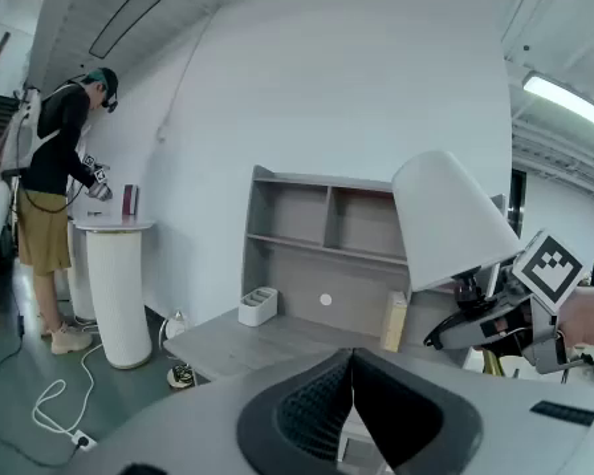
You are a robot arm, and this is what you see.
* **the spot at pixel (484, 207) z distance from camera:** 164 mm
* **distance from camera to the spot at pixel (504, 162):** 480 mm
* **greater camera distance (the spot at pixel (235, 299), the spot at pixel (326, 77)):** the spot at pixel (235, 299)
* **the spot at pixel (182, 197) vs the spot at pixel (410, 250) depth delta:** 935 mm
